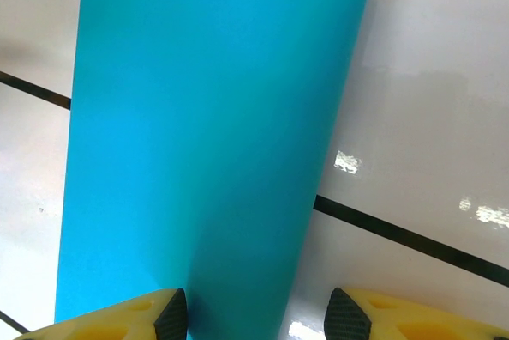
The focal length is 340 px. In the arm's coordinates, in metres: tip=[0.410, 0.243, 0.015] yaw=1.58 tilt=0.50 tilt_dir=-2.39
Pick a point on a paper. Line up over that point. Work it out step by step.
Paper: pixel (203, 124)
Where the gripper would land: (261, 304)
Offset right in the picture ≈ -0.015 m
Offset up in the picture ≈ 0.049 m
Picture right, in the arm's axes = (cos(yaw), sin(yaw)) = (cos(1.58), sin(1.58)) = (-0.009, 1.000)
Picture up, in the arm's axes = (-sin(yaw), cos(yaw)) = (-1.000, -0.009)
Move = offset right × picture right + offset up × picture up = -0.015 × (-0.009, 1.000) + 0.049 × (-1.000, -0.009) = (-0.049, -0.015) m
New position = tip + move = (0.410, 0.243) + (-0.049, -0.015) = (0.361, 0.228) m
Distance to move = √((-0.049)² + (-0.015)²) = 0.051 m
Lined up to begin with (within 0.02 m)? 0.051 ≥ 0.02, so no
